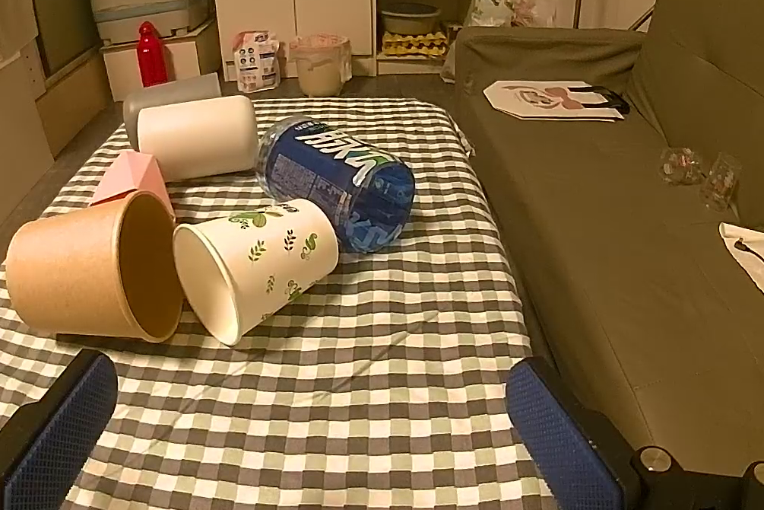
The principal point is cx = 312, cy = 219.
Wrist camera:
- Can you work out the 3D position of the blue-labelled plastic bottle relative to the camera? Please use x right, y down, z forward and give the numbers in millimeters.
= (26, -21, 280)
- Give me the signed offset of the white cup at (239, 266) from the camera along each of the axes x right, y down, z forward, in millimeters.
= (-38, 24, 233)
